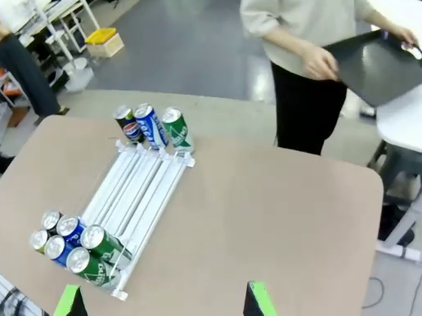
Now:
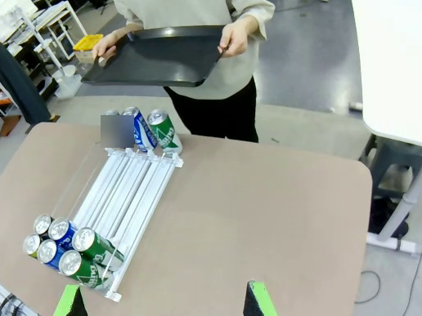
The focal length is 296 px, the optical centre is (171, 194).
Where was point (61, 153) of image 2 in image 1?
[71, 147]
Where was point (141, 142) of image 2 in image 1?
[153, 139]
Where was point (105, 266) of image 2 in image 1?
[112, 264]
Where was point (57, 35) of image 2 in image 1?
[69, 27]
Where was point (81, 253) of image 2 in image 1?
[89, 250]
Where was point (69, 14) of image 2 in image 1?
[83, 6]
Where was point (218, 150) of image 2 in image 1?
[231, 151]
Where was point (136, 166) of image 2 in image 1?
[147, 164]
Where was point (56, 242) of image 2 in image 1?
[64, 238]
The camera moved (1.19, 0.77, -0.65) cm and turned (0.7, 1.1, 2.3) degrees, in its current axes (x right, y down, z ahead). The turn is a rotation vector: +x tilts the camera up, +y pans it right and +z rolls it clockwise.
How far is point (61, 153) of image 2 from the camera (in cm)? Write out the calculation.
Same point in image 1: (71, 147)
Lens distortion: too large to triangulate
Depth ≈ 94.7 cm
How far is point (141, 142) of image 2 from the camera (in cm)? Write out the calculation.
Same point in image 1: (153, 139)
Lens distortion: small
With the camera's turn undone = (153, 139) rotated by (-0.7, -1.1, -2.3) degrees = (145, 144)
Disparity in x = 145 − 141 = 4 px, too small to triangulate
Depth ≈ 78.0 cm
